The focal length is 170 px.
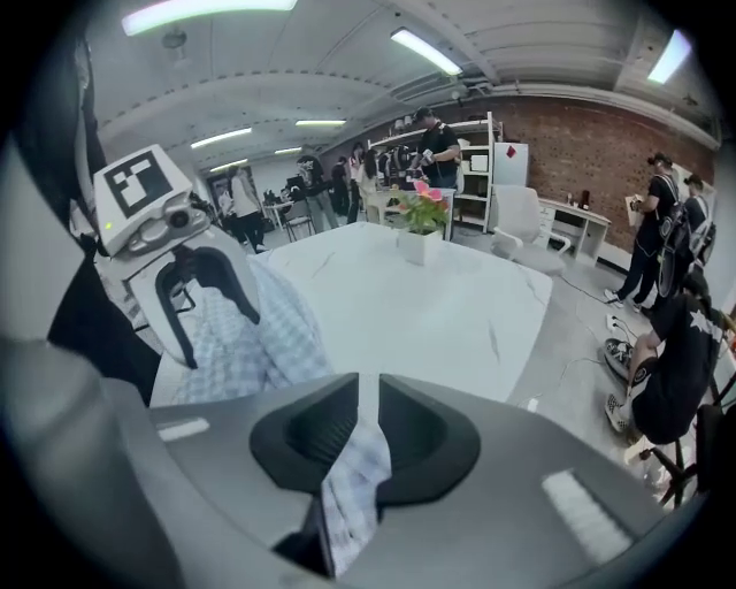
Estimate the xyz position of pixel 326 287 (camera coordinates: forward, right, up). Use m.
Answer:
(0.315, -0.087, 0.005)

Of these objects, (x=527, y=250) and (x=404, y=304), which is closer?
(x=404, y=304)

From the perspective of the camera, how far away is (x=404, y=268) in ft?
1.145

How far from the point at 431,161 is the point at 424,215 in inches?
69.45

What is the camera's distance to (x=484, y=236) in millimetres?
2565

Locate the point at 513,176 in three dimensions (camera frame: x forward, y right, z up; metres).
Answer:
(1.906, 2.136, 1.721)

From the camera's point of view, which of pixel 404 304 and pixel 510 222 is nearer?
pixel 404 304

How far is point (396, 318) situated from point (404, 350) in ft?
0.176

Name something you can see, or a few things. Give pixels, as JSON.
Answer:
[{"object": "cloth", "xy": [351, 483]}]

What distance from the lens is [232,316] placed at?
0.269 meters

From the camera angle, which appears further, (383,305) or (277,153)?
(277,153)

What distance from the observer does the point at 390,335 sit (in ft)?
0.681

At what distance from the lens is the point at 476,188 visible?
257.4cm

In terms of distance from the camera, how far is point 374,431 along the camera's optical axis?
11.4 centimetres

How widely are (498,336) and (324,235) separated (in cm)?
62.2

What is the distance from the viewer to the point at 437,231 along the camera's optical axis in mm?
319

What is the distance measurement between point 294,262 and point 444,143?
2.013 m

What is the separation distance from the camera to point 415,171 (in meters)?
1.636
